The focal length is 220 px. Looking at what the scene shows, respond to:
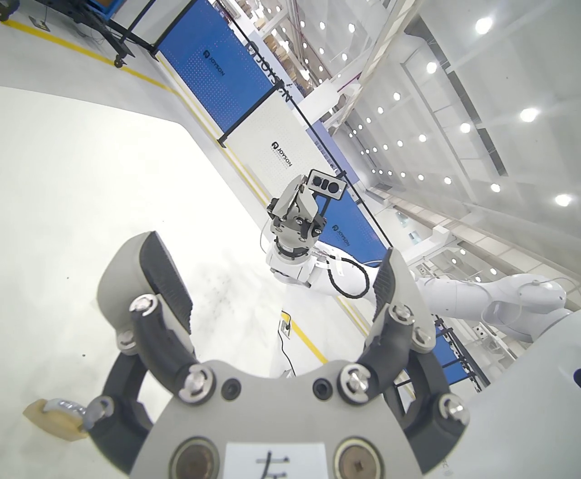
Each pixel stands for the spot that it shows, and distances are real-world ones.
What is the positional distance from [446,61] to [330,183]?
6.136m

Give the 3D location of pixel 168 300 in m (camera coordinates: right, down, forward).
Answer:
(-0.046, 0.025, 0.086)

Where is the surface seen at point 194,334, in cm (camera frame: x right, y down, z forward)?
(-12.6, 13.5, 30.5)

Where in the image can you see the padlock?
[54,417]

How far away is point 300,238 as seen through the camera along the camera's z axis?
12.68 inches

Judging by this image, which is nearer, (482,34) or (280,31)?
(482,34)

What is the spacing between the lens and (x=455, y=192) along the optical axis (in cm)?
586.8

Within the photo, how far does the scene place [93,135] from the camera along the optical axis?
1.107ft

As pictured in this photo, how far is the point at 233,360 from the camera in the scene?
1.116 ft

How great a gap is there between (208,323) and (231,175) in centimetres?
265.9

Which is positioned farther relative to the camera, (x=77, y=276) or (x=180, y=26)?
(x=180, y=26)

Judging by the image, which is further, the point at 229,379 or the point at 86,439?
the point at 86,439

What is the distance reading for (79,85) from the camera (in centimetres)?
132.0

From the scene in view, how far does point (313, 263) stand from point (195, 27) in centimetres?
358.0

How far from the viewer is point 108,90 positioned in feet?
5.146

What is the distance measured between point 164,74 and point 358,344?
4584mm

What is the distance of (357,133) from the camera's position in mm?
7214

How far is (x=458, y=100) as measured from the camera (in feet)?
14.517
